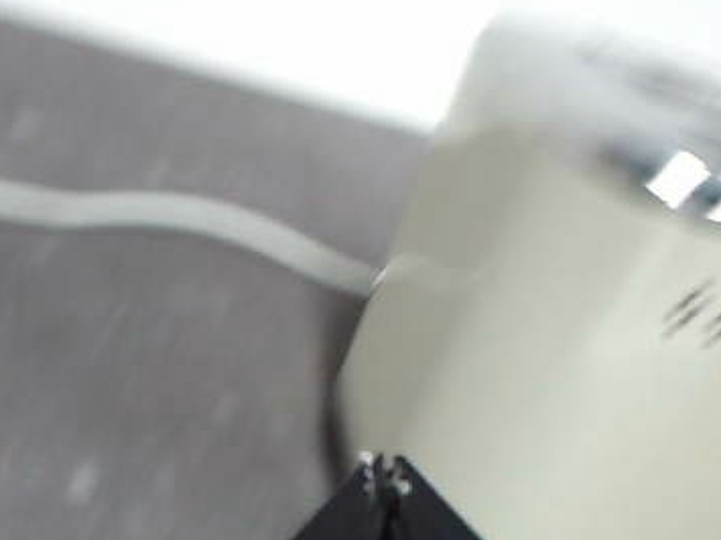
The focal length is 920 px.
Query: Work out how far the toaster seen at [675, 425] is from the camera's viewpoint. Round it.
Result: roughly 11 inches
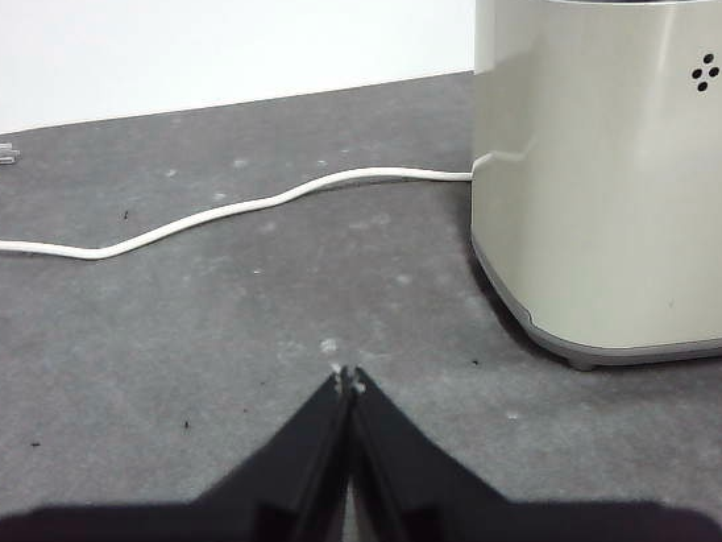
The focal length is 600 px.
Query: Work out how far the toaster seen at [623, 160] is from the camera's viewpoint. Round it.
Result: roughly 9 inches
